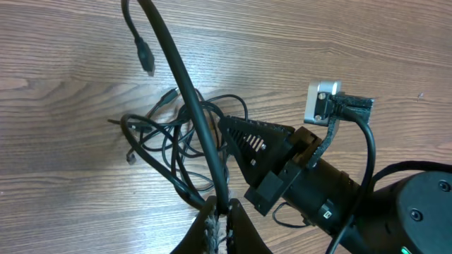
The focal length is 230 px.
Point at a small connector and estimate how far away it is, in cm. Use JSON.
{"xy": [145, 53], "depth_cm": 33.4}
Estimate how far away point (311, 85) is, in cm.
19.6
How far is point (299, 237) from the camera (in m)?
0.480
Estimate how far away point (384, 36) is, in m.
0.500
